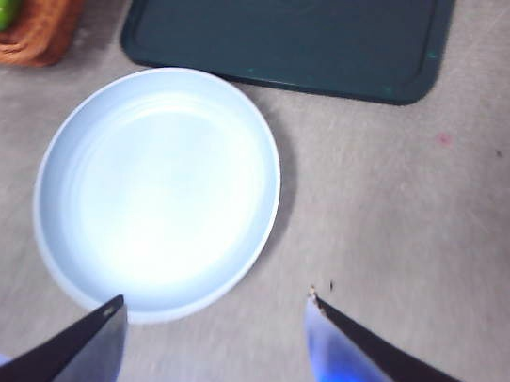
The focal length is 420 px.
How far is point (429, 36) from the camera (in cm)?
32.3
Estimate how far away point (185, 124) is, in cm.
35.8
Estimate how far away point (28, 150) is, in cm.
38.7
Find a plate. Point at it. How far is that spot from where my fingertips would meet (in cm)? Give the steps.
Where the fingertips would meet: at (219, 326), depth ≈ 12.3 cm
Plate: at (157, 183), depth ≈ 35.2 cm
Forward = object depth - fingertip depth = 35.2 - 12.3 = 22.9 cm
Right of the fingertips ≈ -5.0 cm
Down from the fingertips ≈ -6.3 cm
Total distance = √(forward² + right² + down²) = √(22.9² + (-5.0)² + (-6.3)²) = 24.3 cm
